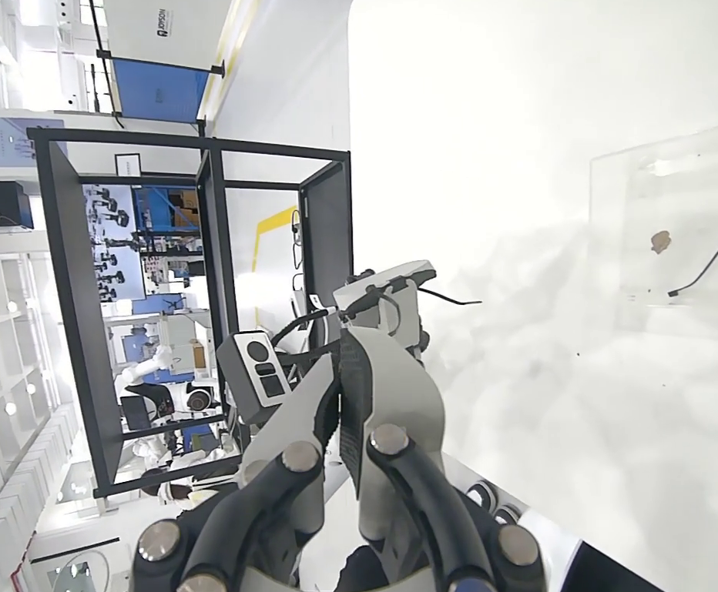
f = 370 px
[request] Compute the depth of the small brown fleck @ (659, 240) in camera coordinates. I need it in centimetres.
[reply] about 24.0 centimeters
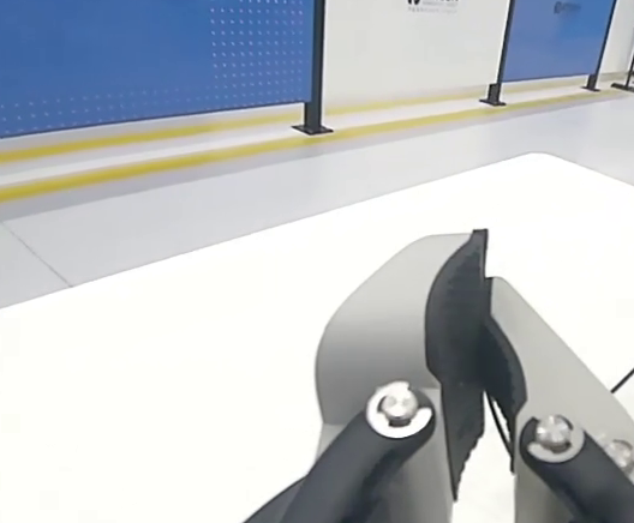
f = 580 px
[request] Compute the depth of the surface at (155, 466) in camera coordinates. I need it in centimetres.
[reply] about 30.5 centimeters
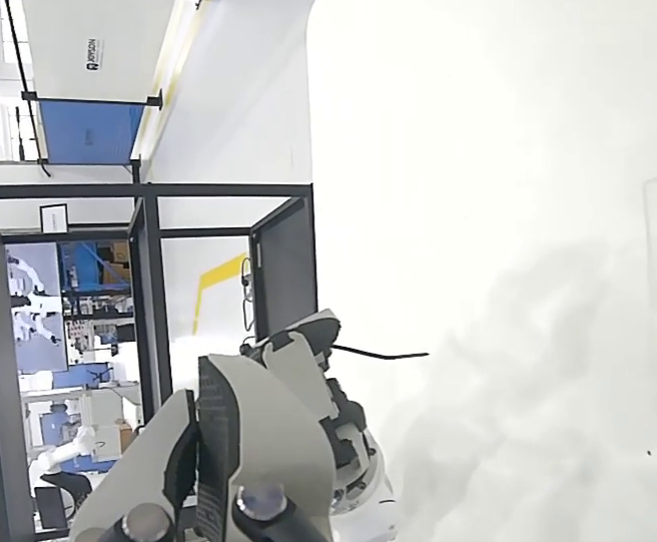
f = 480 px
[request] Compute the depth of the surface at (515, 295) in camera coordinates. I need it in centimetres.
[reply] about 37.3 centimeters
